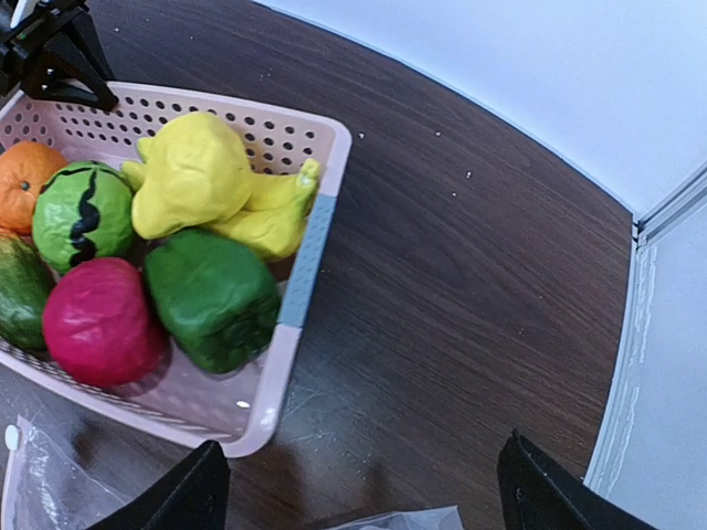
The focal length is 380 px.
viewer distance to the surface at (150, 320) (m)	0.19
estimated depth of the surface at (422, 316) (m)	0.28
line length the surface at (230, 271) to the surface at (150, 320) (m)	0.06
distance camera to the surface at (230, 271) (m)	0.19
